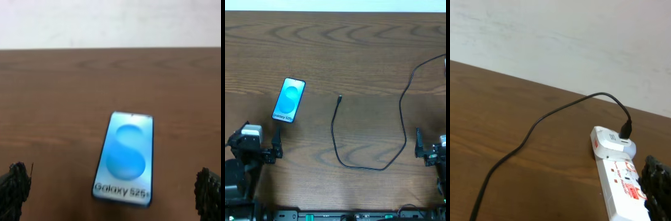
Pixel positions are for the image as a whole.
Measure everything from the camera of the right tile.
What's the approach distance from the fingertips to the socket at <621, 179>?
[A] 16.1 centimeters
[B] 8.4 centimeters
A
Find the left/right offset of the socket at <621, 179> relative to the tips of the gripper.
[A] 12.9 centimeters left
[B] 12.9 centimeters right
B
